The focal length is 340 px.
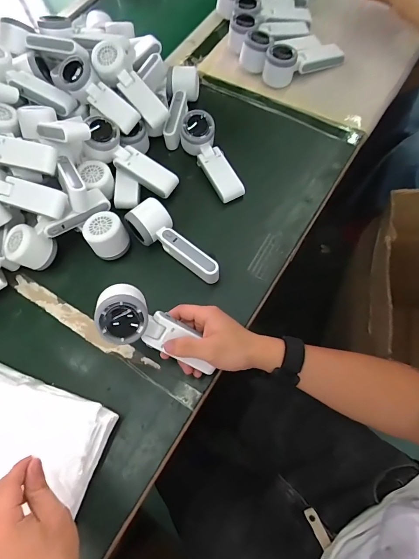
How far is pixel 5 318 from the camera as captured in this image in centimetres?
51.6

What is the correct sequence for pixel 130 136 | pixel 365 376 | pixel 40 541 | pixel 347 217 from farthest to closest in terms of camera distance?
pixel 347 217, pixel 130 136, pixel 365 376, pixel 40 541

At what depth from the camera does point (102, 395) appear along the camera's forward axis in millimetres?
463

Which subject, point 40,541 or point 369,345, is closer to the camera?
point 40,541

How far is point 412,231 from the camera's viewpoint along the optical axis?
1023mm

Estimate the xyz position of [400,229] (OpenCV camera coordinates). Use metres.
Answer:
(0.594, -0.156, 1.065)

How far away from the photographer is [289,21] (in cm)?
70.0

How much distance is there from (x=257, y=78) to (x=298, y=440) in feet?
2.222

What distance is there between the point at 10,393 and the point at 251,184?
18.11 inches

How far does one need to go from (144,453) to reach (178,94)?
58.0 cm

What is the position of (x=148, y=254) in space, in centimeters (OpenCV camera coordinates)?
(-9.7, -3.9, 54.0)

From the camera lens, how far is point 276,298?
1134 millimetres

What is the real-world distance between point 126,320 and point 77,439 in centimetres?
17.2

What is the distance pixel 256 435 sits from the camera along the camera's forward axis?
2.003ft

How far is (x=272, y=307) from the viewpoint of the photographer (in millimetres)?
1140

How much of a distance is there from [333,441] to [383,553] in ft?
0.517

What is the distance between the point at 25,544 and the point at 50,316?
0.294 m

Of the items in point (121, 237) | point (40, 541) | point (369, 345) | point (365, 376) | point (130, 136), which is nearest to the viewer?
point (40, 541)

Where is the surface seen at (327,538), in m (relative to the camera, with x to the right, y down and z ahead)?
(0.161, 0.355, 0.469)

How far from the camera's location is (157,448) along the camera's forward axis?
0.422 metres

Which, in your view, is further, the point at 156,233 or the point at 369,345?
the point at 369,345

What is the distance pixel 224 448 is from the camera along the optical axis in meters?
0.630

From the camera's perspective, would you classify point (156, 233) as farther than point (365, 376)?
Yes
